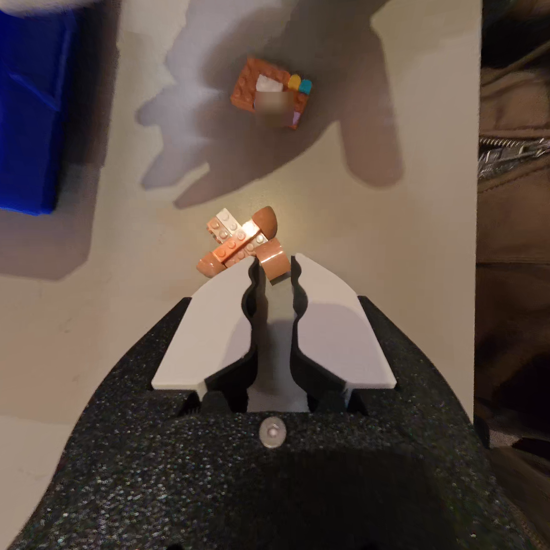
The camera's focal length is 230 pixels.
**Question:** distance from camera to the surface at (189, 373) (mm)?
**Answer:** Approximately 66 mm.

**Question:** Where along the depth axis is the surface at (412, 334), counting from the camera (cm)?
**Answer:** The camera is 15.7 cm from the surface at (412, 334).

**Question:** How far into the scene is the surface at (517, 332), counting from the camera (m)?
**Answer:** Looks like 0.176 m.

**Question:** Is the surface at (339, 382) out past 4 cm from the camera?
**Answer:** yes

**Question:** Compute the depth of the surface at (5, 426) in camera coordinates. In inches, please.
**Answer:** 5.9 in, roughly.

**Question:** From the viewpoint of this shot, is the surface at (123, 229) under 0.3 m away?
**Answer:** yes

